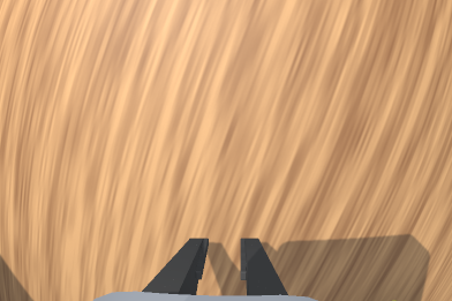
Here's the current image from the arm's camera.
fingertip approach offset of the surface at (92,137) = 0.6 inches
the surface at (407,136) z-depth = 6.0 inches
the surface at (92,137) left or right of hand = left
